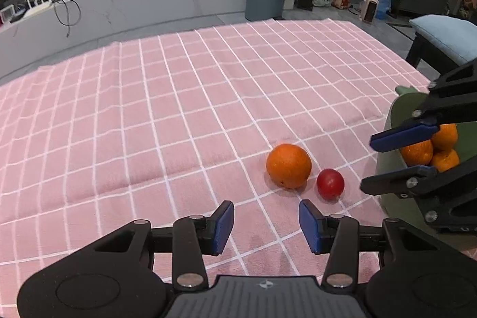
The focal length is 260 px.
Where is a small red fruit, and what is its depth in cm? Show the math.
Pixel: (330, 184)
Edges: (317, 176), (342, 193)
Size in the image = √((342 - 317)² + (193 - 176)²) = 30 px
True size ≈ 3.0 cm
Distance from the camera = focal length × true size / size in the image = 260 × 3.0 / 30 = 26.0 cm
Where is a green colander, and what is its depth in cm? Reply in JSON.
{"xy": [391, 163], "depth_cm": 20.4}
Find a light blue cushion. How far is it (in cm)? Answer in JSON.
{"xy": [452, 35], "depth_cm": 50.9}
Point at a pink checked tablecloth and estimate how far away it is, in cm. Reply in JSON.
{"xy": [183, 109], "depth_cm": 30.9}
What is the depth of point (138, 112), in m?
0.295
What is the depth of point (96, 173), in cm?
22.9
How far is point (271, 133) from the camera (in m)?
0.299
